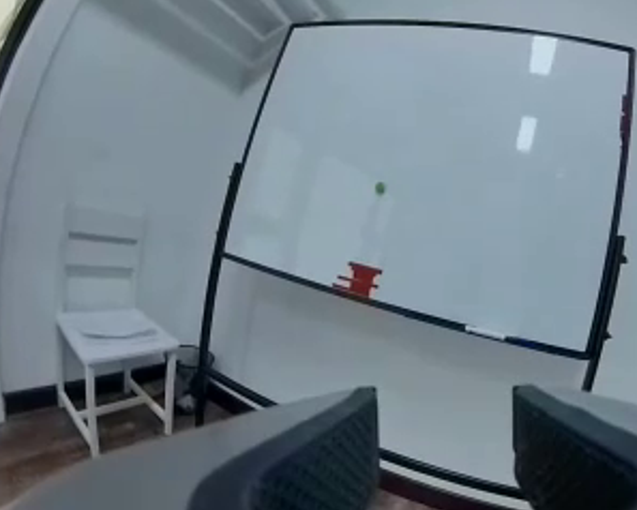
The range from the camera to the spot at (228, 37) is 1605 mm.
The range from the camera to the spot at (620, 86) is 562 mm.
The range from the camera to the spot at (286, 148) is 1114 mm.
The range from the camera to the spot at (423, 367) is 1137 mm.
The range from the camera to the spot at (303, 151) is 1075 mm.
The range from the camera to the spot at (256, 172) is 1174 mm.
